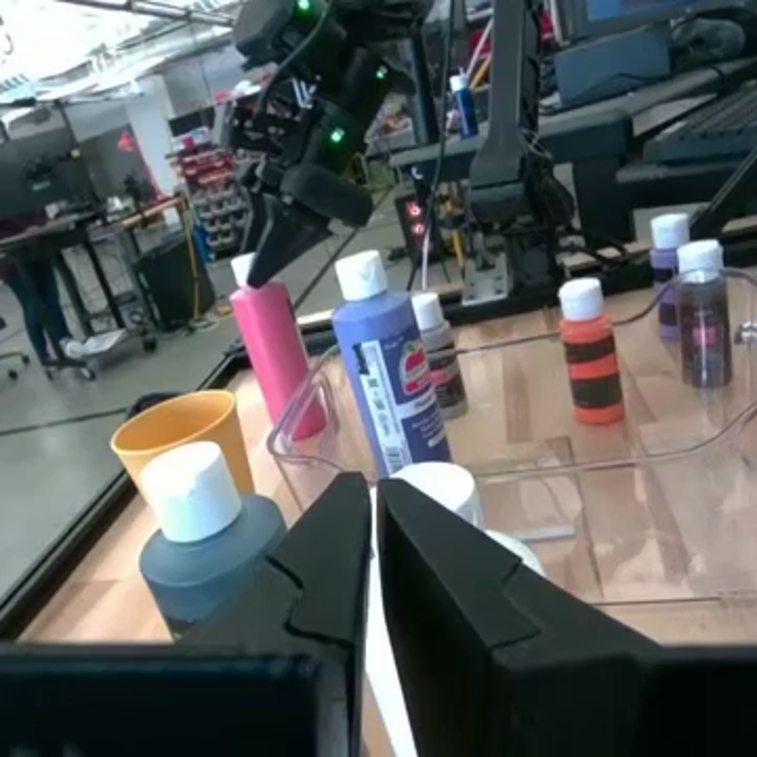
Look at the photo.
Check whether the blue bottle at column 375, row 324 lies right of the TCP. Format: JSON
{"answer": true}
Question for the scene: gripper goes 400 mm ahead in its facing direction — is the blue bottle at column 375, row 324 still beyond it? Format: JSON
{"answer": false}
